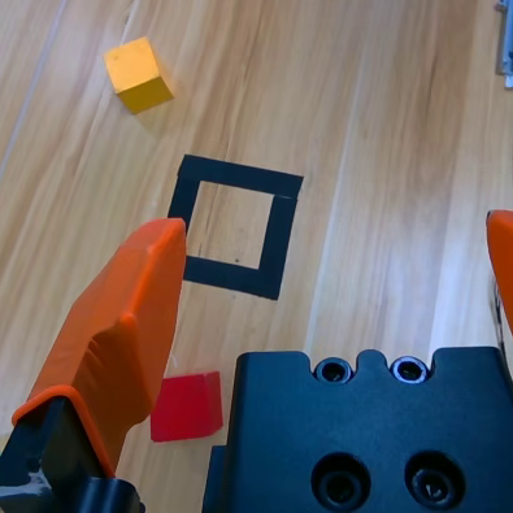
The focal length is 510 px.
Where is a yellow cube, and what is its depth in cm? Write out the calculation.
Position in the image: (138, 74)
Edge pixels: (124, 44), (151, 107)
Span in pixels = √((151 - 124)² + (107 - 44)²) = 69 px
True span ≈ 5.5 cm
Distance from the camera = focal length · true span / span in pixels = 510 · 5.5 / 69 = 40.7 cm
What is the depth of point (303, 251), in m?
0.403
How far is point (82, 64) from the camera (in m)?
0.456
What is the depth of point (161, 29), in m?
0.461
